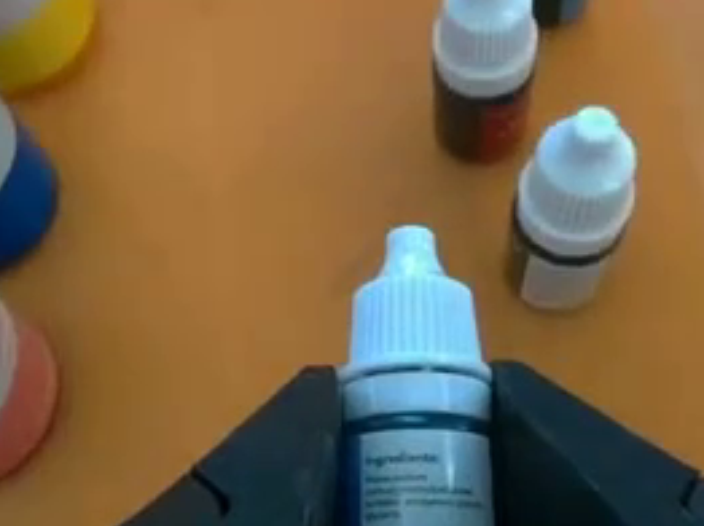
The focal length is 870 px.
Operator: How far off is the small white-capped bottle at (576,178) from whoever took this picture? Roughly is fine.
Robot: 128mm
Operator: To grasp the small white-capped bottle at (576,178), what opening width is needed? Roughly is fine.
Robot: 17mm
